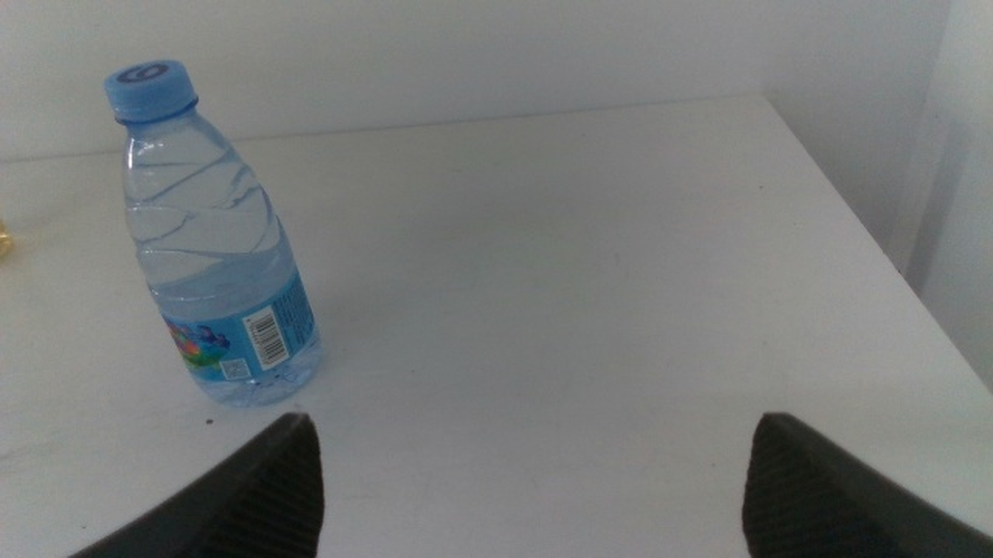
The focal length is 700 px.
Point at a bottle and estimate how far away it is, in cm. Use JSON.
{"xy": [214, 254], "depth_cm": 30.5}
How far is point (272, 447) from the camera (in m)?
0.100
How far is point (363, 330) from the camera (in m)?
0.398
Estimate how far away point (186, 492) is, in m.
0.089
